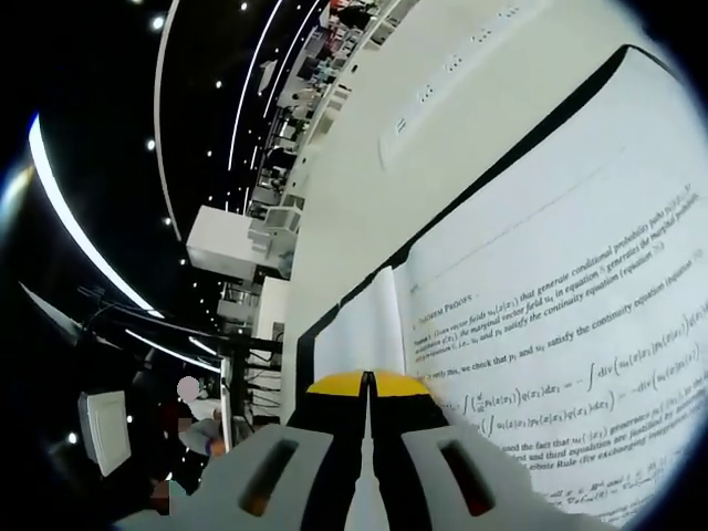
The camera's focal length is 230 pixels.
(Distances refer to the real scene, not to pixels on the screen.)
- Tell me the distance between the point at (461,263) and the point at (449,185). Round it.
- 6 cm
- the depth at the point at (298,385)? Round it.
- 32 cm
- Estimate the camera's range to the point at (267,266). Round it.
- 394 cm
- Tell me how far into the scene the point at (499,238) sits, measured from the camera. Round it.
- 7 cm
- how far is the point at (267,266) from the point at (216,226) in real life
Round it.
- 137 cm
